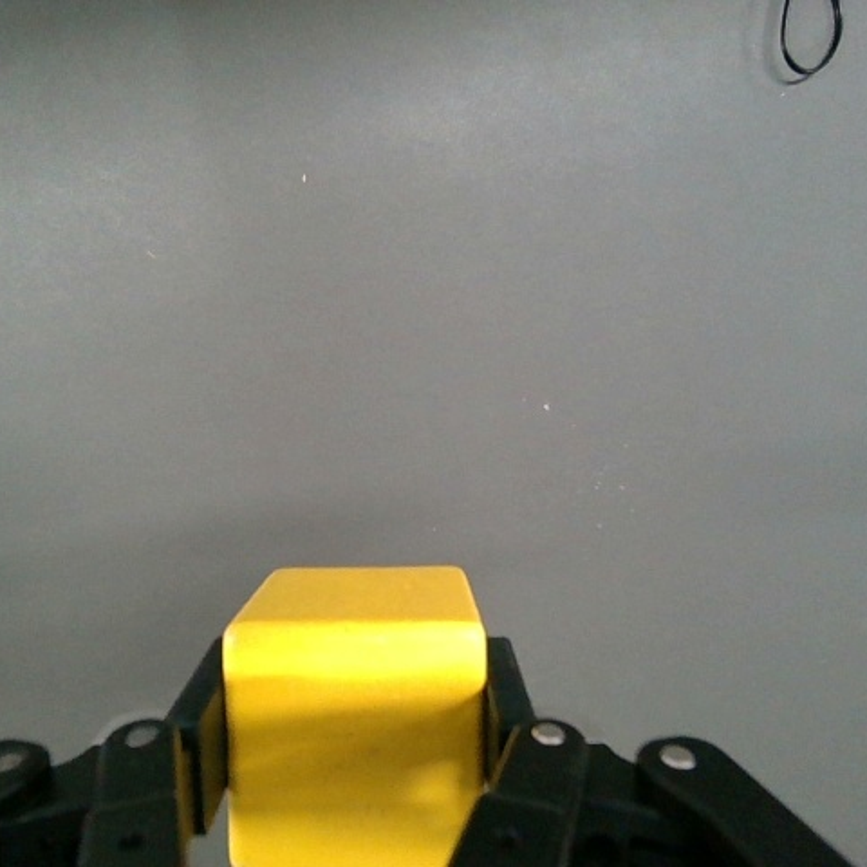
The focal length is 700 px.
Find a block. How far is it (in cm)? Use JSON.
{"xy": [354, 667], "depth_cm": 13.7}
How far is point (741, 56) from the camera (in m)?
0.460
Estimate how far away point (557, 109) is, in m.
0.468
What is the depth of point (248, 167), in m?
0.476
